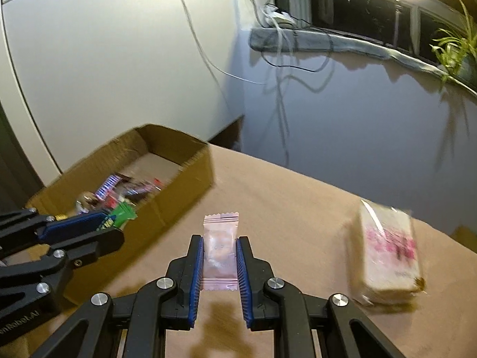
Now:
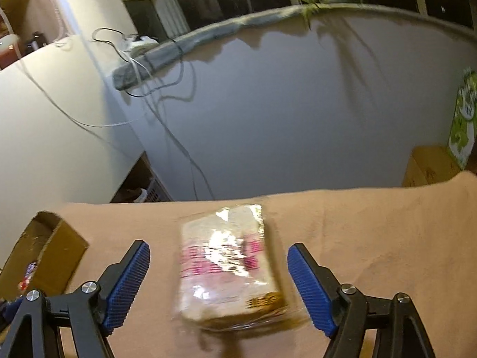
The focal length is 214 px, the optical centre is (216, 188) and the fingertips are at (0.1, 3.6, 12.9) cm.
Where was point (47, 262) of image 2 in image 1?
[176, 185]
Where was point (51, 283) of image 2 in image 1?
[163, 210]
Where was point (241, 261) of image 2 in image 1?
[403, 251]
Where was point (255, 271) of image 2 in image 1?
[412, 261]
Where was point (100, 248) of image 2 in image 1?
[235, 193]
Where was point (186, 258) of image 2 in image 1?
[371, 236]
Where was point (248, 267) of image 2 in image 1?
[407, 257]
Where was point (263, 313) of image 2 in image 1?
[411, 292]
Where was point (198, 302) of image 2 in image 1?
[377, 273]
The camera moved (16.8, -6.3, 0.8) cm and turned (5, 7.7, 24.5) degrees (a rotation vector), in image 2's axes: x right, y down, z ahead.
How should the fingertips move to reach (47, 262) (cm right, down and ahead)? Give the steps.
Match in image 1: (176, 185)
Lens distortion: too large to triangulate
Depth ~ 21.3 cm
Right of the camera ~ -23.4 cm
Down from the camera ~ 10.3 cm
From the fingertips = (right, down, depth) - fingertips = (-23.4, 10.3, 21.3) - (0.1, 3.6, 12.9) = (-23.5, 6.7, 8.4) cm
Is that point where the fingertips would close? no
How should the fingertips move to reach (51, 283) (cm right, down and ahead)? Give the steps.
Match in image 1: (163, 210)
Lens distortion: too large to triangulate
Depth ~ 21.2 cm
Right of the camera ~ -23.4 cm
Down from the camera ~ 13.4 cm
From the fingertips = (right, down, depth) - fingertips = (-23.4, 13.4, 21.2) - (0.1, 3.6, 12.9) = (-23.5, 9.8, 8.3) cm
Is that point where the fingertips would close? no
